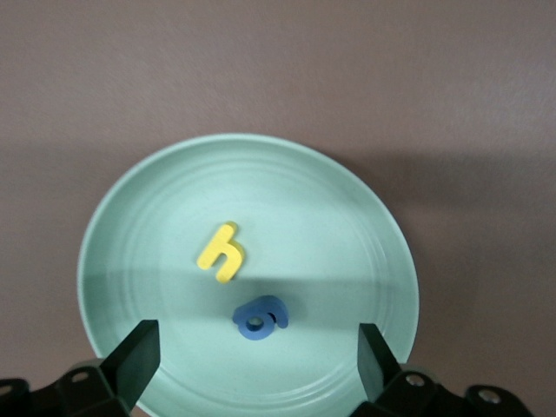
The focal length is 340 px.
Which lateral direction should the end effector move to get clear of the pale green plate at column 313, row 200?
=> left
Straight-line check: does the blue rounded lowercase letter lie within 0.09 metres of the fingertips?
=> Yes
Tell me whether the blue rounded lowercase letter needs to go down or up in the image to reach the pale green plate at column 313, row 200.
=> up
